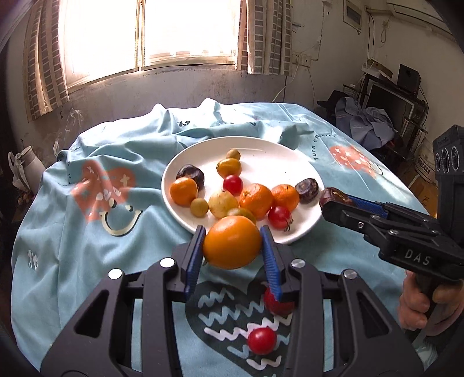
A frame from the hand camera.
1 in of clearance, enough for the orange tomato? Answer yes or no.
No
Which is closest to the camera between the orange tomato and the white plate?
The nearer one is the orange tomato.
